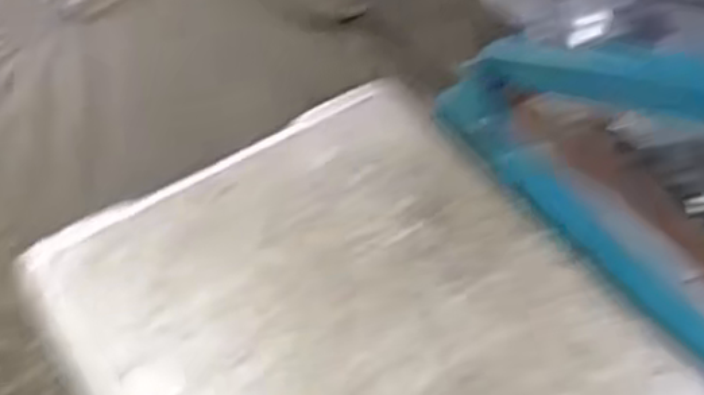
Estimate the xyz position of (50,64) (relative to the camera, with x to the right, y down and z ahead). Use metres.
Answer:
(-0.245, -0.109, 0.779)

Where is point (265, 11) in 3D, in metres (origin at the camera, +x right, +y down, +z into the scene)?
(-0.074, -0.158, 0.836)

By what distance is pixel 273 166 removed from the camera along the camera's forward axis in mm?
648

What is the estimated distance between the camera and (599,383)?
1.888ft

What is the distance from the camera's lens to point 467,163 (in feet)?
2.181

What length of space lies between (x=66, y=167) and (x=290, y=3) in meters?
0.253

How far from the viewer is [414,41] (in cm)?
83.2

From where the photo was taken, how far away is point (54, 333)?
58.9cm

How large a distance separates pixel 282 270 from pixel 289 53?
258 millimetres

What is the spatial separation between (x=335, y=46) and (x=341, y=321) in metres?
0.310

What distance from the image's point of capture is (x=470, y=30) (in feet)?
2.760

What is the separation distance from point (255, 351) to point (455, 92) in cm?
24.0

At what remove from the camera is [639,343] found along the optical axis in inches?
23.30

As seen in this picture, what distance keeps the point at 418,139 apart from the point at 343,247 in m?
0.102

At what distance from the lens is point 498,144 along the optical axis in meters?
0.681

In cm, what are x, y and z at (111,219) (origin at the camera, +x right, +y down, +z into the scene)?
(-15.1, 1.4, 60.9)

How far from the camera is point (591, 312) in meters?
0.599

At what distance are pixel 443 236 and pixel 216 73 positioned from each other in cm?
25.6
